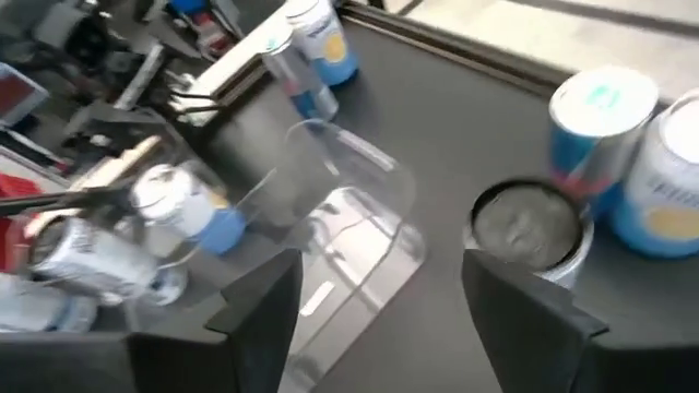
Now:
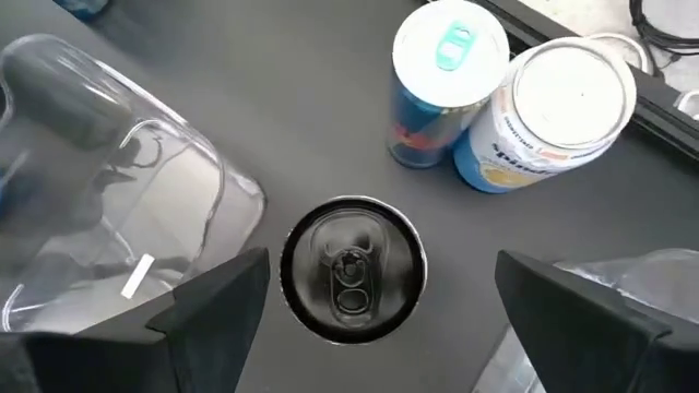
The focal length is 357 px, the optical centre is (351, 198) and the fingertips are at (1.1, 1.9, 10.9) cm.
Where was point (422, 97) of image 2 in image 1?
[578, 132]
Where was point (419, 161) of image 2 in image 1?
[577, 215]
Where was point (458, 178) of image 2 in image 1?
[620, 246]
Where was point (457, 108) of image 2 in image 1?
[608, 139]
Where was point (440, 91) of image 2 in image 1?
[594, 124]
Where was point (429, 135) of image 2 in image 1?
[584, 177]
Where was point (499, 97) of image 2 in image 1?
[650, 138]
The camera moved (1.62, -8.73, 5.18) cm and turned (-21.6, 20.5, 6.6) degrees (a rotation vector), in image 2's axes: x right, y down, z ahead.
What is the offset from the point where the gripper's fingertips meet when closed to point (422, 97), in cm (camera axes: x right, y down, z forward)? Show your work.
Match in image 1: (578, 132)
Lens distortion: small
With the camera's turn undone = (578, 132) rotated by (21.6, -20.5, -6.6) degrees = (430, -24)
Disparity in y = -24 - 97 = -121 px
Pixels from centre = -24 - 198 = -222 px
Depth = (focal length * move down - pixels from centre * move ahead) / disparity = (357 * (-8.73) - (-222) * 5.18) / (-121) = (-3116.61 - (-1149.96)) / (-121) = -1966.65 / (-121) = 16.3 cm
Right of the camera = (x - centre x) * depth / focal length = (422 - 351) * 16.3 / 357 = 3.2 cm
Down from the camera = (y - centre y) * depth / focal length = (97 - 198) * 16.3 / 357 = -4.6 cm
From the fingertips = (right, down, depth) - fingertips = (3.2, -4.6, 16.3) - (1.1, 1.9, 10.9) = (2.1, -6.5, 5.4) cm
Would closing now pinch that exact spot? no
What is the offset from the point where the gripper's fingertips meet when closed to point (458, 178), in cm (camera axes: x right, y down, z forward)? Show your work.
Match in image 1: (620, 246)
Lens distortion: small
With the camera's turn undone = (620, 246) rotated by (21.6, -20.5, -6.6) degrees = (457, 91)
Disparity in y = 91 - 178 = -87 px
Pixels from centre = 91 - 198 = -107 px
Depth = (focal length * move down - pixels from centre * move ahead) / disparity = (357 * (-8.73) - (-107) * 5.18) / (-87) = (-3116.61 - (-554.26)) / (-87) = -2562.35 / (-87) = 29.5 cm
Right of the camera = (x - centre x) * depth / focal length = (458 - 351) * 29.5 / 357 = 8.8 cm
Down from the camera = (y - centre y) * depth / focal length = (178 - 198) * 29.5 / 357 = -1.7 cm
From the fingertips = (right, down, depth) - fingertips = (8.8, -1.7, 29.5) - (1.1, 1.9, 10.9) = (7.7, -3.6, 18.6) cm
Would closing now pinch that exact spot? no
